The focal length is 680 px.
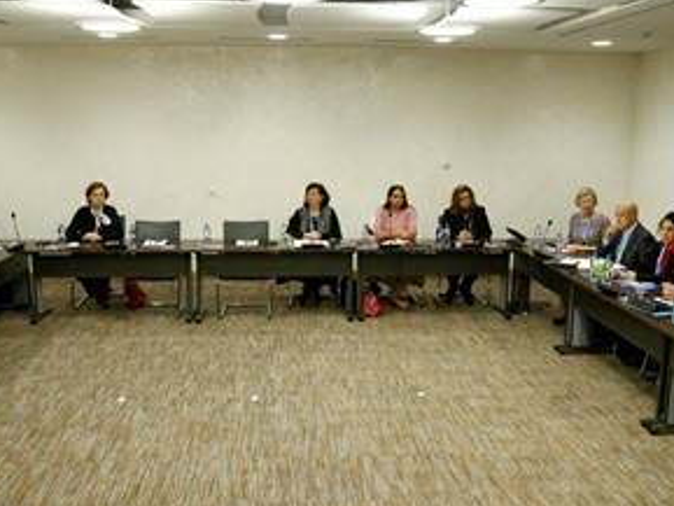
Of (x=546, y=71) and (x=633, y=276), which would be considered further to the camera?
(x=546, y=71)

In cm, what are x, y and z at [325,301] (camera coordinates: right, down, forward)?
(-16, 55, 790)

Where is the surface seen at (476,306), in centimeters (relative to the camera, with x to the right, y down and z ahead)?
(154, 58, 790)

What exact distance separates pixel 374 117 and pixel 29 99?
4.75m

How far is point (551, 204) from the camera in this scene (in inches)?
397

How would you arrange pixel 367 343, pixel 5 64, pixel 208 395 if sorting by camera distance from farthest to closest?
1. pixel 5 64
2. pixel 367 343
3. pixel 208 395

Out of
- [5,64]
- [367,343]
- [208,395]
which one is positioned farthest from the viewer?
[5,64]

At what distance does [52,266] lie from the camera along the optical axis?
679cm

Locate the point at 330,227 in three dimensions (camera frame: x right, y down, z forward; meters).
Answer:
(-0.10, -0.31, 7.75)

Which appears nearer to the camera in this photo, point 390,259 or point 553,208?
point 390,259

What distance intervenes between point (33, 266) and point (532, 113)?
22.7 feet

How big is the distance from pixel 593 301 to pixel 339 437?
270 cm

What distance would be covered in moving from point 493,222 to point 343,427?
19.7 feet

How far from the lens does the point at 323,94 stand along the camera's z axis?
9323 millimetres

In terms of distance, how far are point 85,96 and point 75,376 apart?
4879 mm

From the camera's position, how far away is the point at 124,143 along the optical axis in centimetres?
907

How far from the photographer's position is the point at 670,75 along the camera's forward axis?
9116 millimetres

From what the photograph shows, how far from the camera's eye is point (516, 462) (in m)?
4.30

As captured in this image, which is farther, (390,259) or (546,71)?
(546,71)

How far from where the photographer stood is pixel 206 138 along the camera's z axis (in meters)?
9.22

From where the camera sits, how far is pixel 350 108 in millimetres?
9414

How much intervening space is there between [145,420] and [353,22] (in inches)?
178

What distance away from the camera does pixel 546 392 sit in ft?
17.7
